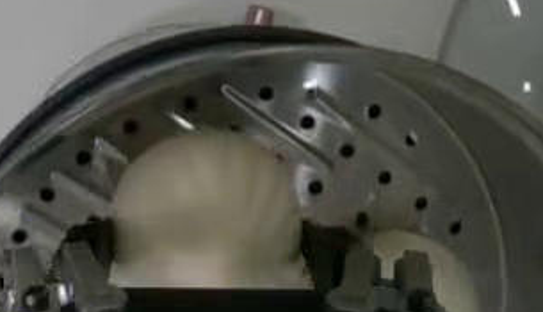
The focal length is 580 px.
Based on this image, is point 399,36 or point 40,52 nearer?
point 40,52

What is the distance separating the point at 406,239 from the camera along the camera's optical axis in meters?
0.297

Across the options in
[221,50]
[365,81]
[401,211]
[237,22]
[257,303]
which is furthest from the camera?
[237,22]

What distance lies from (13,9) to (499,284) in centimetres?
32.5

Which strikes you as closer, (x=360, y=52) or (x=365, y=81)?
(x=360, y=52)

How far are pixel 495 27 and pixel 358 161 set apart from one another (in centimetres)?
23.3

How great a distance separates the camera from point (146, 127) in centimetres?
25.0

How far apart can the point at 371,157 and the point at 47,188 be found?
0.151m

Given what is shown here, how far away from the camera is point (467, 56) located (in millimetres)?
457

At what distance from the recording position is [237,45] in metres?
0.193

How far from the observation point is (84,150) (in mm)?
245

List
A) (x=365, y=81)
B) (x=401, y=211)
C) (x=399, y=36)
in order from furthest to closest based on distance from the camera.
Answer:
1. (x=399, y=36)
2. (x=401, y=211)
3. (x=365, y=81)

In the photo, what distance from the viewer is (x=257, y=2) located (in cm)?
39.9

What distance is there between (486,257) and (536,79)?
21.2 cm

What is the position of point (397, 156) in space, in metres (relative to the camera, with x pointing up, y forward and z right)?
(0.001, 0.293, 0.059)

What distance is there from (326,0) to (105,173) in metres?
0.230

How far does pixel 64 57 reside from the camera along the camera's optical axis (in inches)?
14.59

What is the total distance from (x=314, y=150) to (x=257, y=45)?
0.093 meters

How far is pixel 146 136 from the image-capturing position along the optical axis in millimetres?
252

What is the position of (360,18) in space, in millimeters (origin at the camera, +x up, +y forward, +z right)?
(99, 424, 62)

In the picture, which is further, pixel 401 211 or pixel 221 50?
pixel 401 211

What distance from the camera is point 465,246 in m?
0.319

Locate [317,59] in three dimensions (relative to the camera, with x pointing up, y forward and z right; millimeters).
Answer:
(33, 201, 15)
